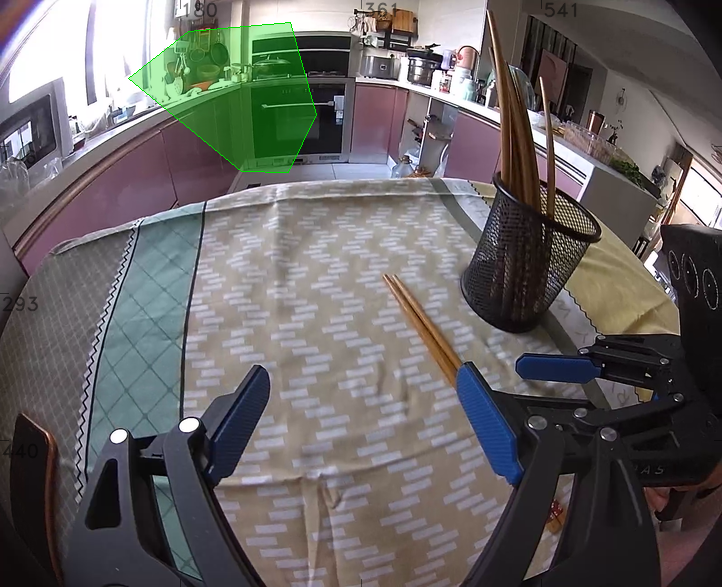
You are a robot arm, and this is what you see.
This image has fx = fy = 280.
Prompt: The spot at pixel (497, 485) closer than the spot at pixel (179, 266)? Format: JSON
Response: {"result": true}

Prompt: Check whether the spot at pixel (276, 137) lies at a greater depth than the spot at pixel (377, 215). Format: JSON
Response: {"result": true}

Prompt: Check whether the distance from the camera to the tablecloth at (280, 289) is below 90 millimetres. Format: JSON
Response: {"result": false}

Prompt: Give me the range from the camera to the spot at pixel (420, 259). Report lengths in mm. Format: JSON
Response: {"result_mm": 241}

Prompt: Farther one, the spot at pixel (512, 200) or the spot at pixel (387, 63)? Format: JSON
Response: {"result": "spot at pixel (387, 63)"}

